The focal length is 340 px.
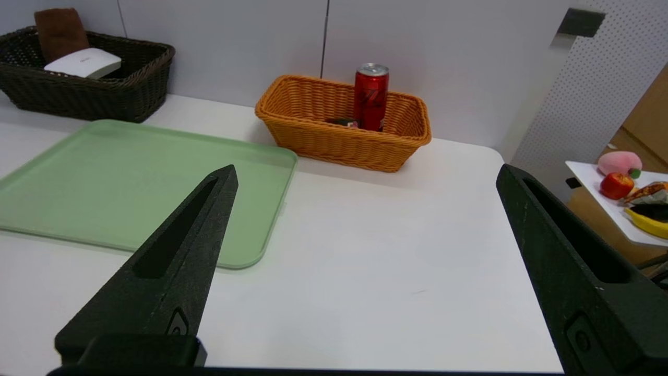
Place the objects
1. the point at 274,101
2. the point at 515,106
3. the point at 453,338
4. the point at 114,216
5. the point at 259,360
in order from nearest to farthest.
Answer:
the point at 259,360 → the point at 453,338 → the point at 114,216 → the point at 274,101 → the point at 515,106

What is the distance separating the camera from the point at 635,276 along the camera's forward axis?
78mm

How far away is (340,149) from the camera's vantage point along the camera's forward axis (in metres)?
0.576

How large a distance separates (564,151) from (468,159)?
1.112 m

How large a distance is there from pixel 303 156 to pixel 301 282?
274 millimetres

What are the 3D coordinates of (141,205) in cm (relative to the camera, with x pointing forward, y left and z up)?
(46.4, 27.0, -1.8)

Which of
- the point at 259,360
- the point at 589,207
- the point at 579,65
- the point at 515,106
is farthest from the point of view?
the point at 589,207

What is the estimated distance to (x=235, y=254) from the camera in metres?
0.418

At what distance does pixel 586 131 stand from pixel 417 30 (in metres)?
1.226

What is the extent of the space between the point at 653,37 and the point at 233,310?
1568mm

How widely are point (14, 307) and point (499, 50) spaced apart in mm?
768

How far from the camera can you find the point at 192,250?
0.087m

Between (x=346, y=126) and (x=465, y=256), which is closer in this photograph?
(x=465, y=256)

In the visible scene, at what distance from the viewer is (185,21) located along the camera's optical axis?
0.646 meters

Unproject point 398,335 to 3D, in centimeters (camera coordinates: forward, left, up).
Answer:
(36.1, -6.5, -15.2)

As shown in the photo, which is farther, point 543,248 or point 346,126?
point 346,126

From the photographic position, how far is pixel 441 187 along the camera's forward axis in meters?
0.598

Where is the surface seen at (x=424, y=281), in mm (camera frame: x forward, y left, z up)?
(424, -109, -111)

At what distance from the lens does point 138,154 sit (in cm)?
55.4

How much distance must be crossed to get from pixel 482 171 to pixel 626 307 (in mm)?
633

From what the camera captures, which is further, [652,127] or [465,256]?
[652,127]

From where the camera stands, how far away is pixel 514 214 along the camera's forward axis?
11.7cm

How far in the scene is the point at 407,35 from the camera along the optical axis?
61.2 cm
